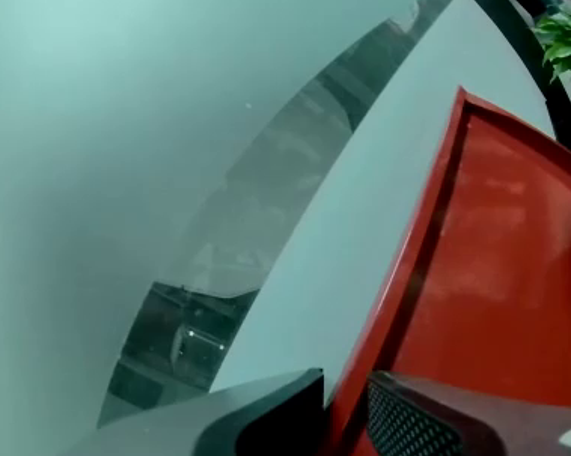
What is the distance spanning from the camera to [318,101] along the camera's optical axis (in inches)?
5.28

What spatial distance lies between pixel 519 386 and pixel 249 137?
0.207 m

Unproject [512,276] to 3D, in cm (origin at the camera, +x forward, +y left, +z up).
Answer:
(9.0, -13.2, -2.5)

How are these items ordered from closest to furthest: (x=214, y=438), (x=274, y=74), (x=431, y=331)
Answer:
1. (x=214, y=438)
2. (x=431, y=331)
3. (x=274, y=74)

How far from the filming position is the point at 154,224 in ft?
0.317

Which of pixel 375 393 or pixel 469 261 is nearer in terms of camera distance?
pixel 375 393

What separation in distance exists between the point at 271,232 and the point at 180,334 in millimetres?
61

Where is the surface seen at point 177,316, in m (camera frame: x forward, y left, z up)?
(0.092, 0.047, -0.036)

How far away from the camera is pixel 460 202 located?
11.3 centimetres

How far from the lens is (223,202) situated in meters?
0.107

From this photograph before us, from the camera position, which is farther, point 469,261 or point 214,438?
point 469,261

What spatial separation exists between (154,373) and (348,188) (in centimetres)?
13.2

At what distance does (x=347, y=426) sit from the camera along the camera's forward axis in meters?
0.080

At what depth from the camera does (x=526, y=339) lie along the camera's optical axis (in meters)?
0.075

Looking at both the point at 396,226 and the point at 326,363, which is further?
the point at 396,226

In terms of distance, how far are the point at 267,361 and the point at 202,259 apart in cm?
5.5

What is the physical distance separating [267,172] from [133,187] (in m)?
0.062

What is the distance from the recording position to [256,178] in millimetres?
114

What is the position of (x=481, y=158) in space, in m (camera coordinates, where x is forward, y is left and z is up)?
(0.119, -0.130, 0.053)

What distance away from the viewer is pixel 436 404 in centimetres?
4.6

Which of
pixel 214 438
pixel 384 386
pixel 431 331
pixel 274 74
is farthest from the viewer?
pixel 274 74

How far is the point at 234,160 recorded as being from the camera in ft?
0.368

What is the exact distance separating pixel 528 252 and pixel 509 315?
0.045 meters
